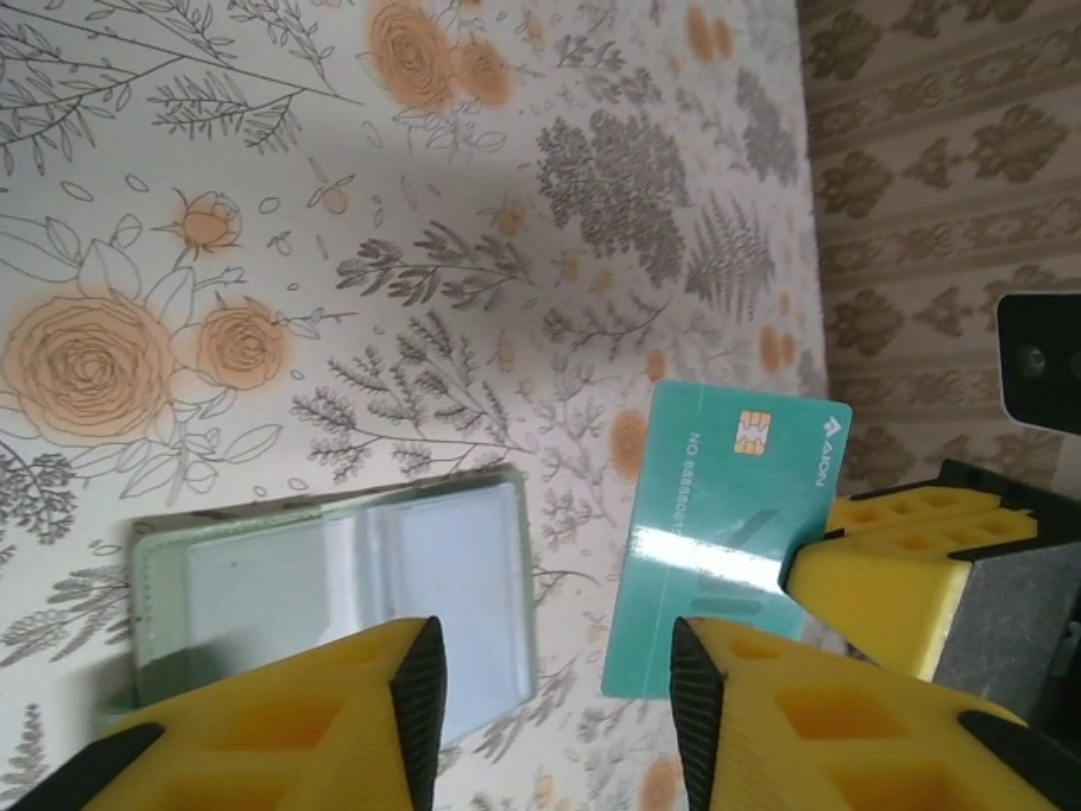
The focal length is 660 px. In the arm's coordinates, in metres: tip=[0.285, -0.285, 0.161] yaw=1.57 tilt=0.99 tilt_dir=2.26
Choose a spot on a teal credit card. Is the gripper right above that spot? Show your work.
Teal credit card: at (727, 541)
Where the gripper would land: (177, 568)
Gap right in the image: about 0.086 m
Gap up in the image: about 0.007 m
Image right, in the arm's axes = (cos(yaw), sin(yaw)) = (cos(1.57), sin(1.57)) = (0.001, 1.000)
Image up, in the arm's axes = (-sin(yaw), cos(yaw)) = (-1.000, 0.001)
Move = gap right * image right + gap up * image up = 0.086 * (0.001, 1.000) + 0.007 * (-1.000, 0.001) = (-0.007, 0.086) m
New position = tip + move = (0.285, -0.285) + (-0.007, 0.086) = (0.278, -0.199) m
Length of the move = sqrt((-0.007)^2 + 0.086^2) = 0.086 m
Lined up (within 0.02 m)? 0.086 >= 0.02, so no
